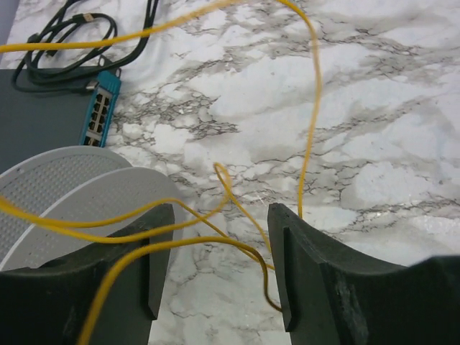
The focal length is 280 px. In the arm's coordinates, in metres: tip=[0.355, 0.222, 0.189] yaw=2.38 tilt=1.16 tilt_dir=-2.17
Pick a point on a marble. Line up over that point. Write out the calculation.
Marble: at (219, 86)
Going straight down, the gripper lands at: (285, 229)
Error right in the image: about -0.073 m
Error up in the image: about 0.187 m
Image right, in the arm's axes = (cos(yaw), sin(yaw)) = (cos(2.38), sin(2.38)) = (-0.724, 0.690)
Image up, in the arm's axes = (-sin(yaw), cos(yaw)) = (-0.690, -0.724)
Move = error right * image right + error up * image up = -0.073 * (-0.724, 0.690) + 0.187 * (-0.690, -0.724) = (-0.076, -0.186) m
New position = tip + move = (0.355, 0.222) + (-0.076, -0.186) = (0.279, 0.036) m
Length of the move = sqrt((-0.076)^2 + (-0.186)^2) = 0.201 m
Already lined up (within 0.02 m)? 0.201 >= 0.02, so no
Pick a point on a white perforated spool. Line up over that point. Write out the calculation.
White perforated spool: at (40, 180)
Going straight down, the gripper lands at: (285, 229)
Error right in the image: about -0.168 m
Error up in the image: about 0.037 m
Image right, in the arm's axes = (cos(yaw), sin(yaw)) = (cos(2.38), sin(2.38)) = (-0.724, 0.690)
Image up, in the arm's axes = (-sin(yaw), cos(yaw)) = (-0.690, -0.724)
Move = error right * image right + error up * image up = -0.168 * (-0.724, 0.690) + 0.037 * (-0.690, -0.724) = (0.096, -0.143) m
New position = tip + move = (0.355, 0.222) + (0.096, -0.143) = (0.451, 0.079) m
Length of the move = sqrt(0.096^2 + (-0.143)^2) = 0.172 m
Already lined up (within 0.02 m)? 0.172 >= 0.02, so no
